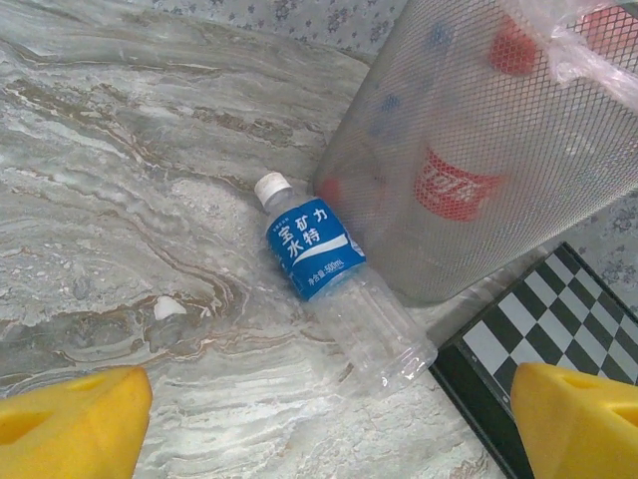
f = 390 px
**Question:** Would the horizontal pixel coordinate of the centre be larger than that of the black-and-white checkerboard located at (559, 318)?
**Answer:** no

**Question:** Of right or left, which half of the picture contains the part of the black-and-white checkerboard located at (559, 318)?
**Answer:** right

